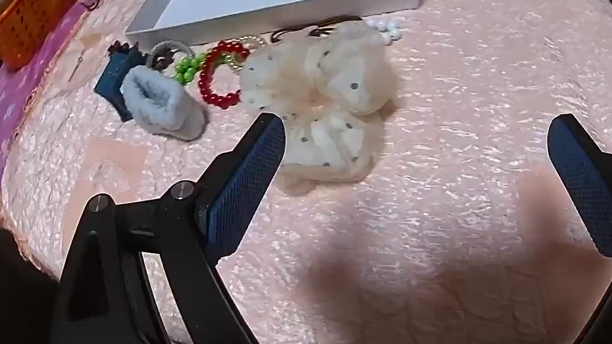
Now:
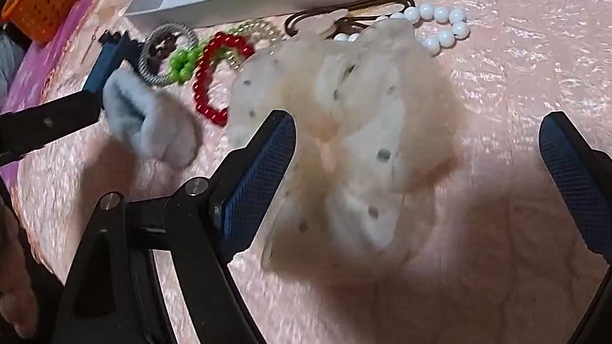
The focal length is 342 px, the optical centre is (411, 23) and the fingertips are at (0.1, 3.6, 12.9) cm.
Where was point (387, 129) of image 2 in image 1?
[355, 73]
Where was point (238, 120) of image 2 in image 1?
[249, 89]
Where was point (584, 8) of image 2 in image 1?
[480, 16]
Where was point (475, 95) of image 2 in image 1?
[406, 70]
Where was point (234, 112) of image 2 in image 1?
[245, 86]
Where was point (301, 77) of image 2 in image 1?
[293, 61]
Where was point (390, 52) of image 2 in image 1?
[353, 37]
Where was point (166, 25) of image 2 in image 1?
[166, 41]
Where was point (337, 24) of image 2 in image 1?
[311, 33]
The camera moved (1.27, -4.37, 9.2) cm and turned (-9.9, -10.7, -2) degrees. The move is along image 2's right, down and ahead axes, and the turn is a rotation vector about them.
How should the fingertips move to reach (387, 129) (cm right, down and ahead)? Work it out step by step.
Match in image 1: (355, 73)
Lens distortion: small
Corrected for the turn = (355, 73) rotated by (9.9, 10.7, 2) degrees = (419, 12)
Parallax in y = 12 - 129 = -117 px
Pixels from centre = 12 - 23 = -11 px
Depth = (focal length * move down - pixels from centre * move ahead) / parallax = (342 * (-4.37) - (-11) * 9.2) / (-117) = (-1494.54 - (-101.2)) / (-117) = -1393.34 / (-117) = 11.9 cm
Right of the camera = (x - centre x) * depth / focal length = (387 - 411) * 11.9 / 342 = -0.8 cm
Down from the camera = (y - centre y) * depth / focal length = (129 - 23) * 11.9 / 342 = 3.7 cm
From the fingertips = (right, down, depth) - fingertips = (-0.8, 3.7, 11.9) - (0.1, 3.6, 12.9) = (-0.9, 0.1, -1.0) cm
If I closed now, would that point be between the fingertips? yes
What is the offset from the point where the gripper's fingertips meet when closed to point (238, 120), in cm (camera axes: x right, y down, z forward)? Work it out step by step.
Match in image 1: (249, 89)
Lens distortion: noticeable, but triangulation still works here
Corrected for the turn = (249, 89) rotated by (9.9, 10.7, 2) degrees = (323, 22)
Parallax in y = 22 - 120 = -98 px
Pixels from centre = 22 - 23 = -1 px
Depth = (focal length * move down - pixels from centre * move ahead) / parallax = (342 * (-4.37) - (-1) * 9.2) / (-98) = (-1494.54 - (-9.2)) / (-98) = -1485.34 / (-98) = 15.2 cm
Right of the camera ~ -8.8 cm
Down from the camera ~ 4.9 cm
From the fingertips = (right, down, depth) - fingertips = (-8.8, 4.9, 15.2) - (0.1, 3.6, 12.9) = (-8.9, 1.3, 2.3) cm
If I closed now, would that point be between the fingertips? no
